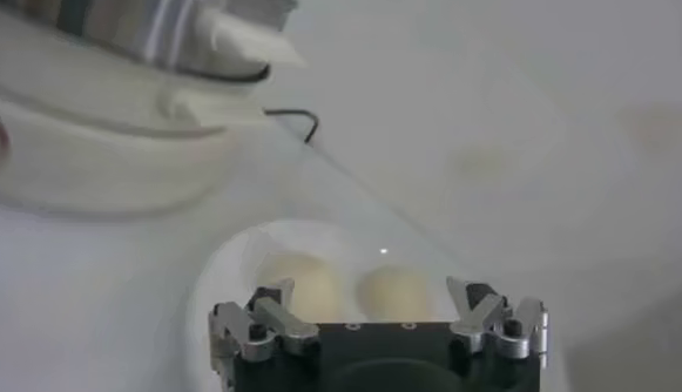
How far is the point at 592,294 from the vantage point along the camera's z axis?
0.559m

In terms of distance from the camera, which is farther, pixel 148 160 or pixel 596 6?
pixel 596 6

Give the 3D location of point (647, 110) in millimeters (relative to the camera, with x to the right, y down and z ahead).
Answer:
(403, -112, 491)

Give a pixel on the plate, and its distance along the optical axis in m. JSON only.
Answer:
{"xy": [222, 281], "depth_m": 0.331}

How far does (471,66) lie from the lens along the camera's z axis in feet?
1.863

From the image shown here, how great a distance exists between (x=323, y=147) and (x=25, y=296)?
1.629 ft

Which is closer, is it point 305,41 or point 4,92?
point 4,92

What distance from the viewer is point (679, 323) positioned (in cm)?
51.9

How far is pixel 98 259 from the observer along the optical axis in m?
0.299

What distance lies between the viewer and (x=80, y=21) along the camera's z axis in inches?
9.34

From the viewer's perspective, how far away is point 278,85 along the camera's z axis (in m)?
0.709

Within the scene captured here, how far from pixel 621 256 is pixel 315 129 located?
1.693 ft

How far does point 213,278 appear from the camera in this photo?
1.066 ft

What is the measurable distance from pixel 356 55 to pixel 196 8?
414 mm

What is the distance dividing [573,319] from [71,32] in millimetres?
685

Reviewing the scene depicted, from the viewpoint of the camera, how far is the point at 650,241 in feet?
1.690

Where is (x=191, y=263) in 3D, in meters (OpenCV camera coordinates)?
(-0.131, 0.059, 0.344)

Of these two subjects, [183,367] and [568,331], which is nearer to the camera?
[183,367]
